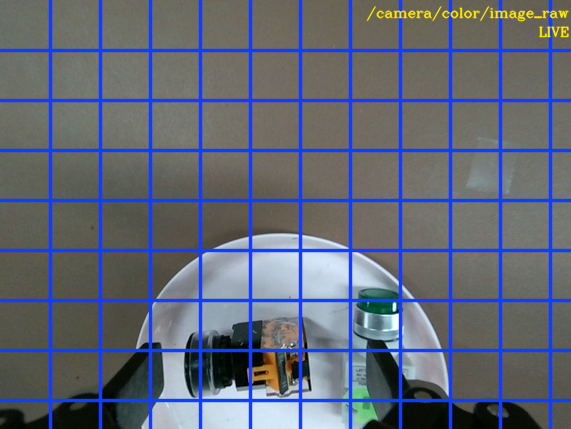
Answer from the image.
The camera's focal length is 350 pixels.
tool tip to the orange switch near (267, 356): 2.4 cm
